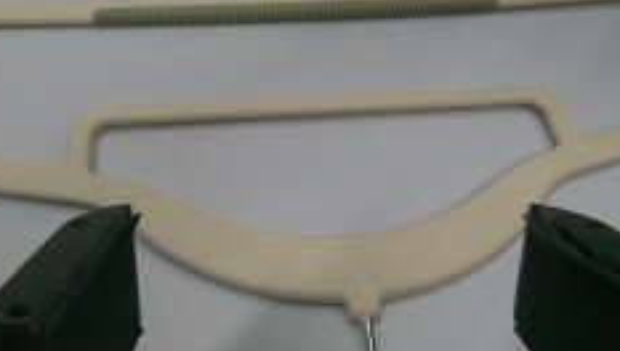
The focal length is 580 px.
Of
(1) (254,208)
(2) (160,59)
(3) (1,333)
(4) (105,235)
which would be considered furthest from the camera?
(2) (160,59)

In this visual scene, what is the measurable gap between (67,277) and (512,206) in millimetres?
132

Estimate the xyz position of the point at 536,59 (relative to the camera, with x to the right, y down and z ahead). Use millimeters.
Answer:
(80, -41, 213)

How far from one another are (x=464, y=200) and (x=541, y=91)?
0.056 metres

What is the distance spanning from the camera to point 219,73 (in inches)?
7.71

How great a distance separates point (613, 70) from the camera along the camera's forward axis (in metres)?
0.213

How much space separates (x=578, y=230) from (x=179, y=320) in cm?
9.3

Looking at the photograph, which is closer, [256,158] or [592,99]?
[256,158]

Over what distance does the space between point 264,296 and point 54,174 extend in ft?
0.230

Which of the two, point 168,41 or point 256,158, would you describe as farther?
point 168,41

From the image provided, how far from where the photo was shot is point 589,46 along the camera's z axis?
22.0 cm

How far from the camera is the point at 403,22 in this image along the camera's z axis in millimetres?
221

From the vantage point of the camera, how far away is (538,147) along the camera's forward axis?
7.39 inches

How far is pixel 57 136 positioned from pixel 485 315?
0.134m

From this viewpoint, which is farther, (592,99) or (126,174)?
(592,99)

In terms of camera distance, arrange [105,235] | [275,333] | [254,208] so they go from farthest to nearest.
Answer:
1. [254,208]
2. [275,333]
3. [105,235]

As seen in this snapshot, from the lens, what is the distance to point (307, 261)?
0.151 meters

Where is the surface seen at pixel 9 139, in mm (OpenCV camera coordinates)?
(-92, -11, 171)

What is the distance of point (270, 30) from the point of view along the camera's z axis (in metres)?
0.212

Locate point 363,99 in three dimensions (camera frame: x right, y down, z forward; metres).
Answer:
(0.017, -0.024, 0.191)

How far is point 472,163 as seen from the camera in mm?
181

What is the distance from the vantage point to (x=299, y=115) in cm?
18.7
